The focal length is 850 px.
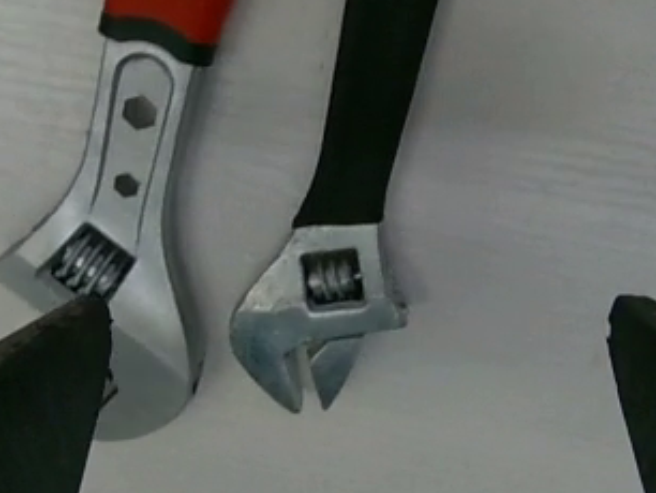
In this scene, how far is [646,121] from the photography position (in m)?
0.21

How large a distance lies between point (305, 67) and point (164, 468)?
5.45 inches

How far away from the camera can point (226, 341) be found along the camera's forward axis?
251 mm

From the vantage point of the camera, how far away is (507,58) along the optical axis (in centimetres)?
20.7

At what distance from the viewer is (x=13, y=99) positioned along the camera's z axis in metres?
0.23

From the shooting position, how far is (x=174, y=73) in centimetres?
20.7

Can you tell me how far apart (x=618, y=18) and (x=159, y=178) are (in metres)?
0.12

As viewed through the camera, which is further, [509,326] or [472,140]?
[509,326]

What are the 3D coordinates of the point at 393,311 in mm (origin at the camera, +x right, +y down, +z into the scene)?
(18, 17, 229)

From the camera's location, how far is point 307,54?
0.697 feet

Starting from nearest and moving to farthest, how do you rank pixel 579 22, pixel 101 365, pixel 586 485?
1. pixel 101 365
2. pixel 579 22
3. pixel 586 485

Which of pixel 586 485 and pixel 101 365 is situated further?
pixel 586 485

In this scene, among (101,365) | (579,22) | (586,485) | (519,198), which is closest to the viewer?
(101,365)

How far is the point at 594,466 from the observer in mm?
255

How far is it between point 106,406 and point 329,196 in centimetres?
9.3

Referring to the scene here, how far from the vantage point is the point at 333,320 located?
0.23 metres

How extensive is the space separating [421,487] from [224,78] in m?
0.14

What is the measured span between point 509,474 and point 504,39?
134mm

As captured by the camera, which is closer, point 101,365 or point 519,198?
point 101,365

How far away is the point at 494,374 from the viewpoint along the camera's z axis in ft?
0.81

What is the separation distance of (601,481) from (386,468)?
65mm

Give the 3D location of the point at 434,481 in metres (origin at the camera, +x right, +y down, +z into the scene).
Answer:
(0.033, 0.072, 0.264)

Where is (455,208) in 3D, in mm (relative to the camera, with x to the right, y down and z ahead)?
(34, -10, 225)
